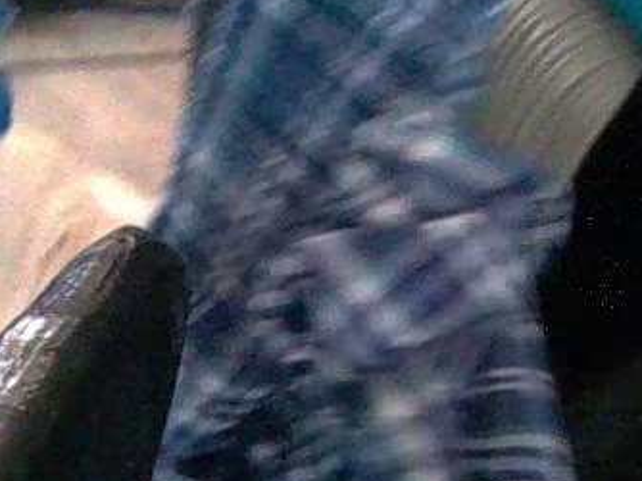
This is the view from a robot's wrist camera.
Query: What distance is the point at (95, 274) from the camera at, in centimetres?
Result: 8.5
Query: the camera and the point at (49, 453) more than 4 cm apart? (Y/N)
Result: Y
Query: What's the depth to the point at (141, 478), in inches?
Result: 3.4
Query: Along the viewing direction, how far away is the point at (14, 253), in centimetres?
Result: 92.7
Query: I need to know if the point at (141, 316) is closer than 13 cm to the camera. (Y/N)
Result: Y
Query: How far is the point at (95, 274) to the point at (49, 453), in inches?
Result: 1.0
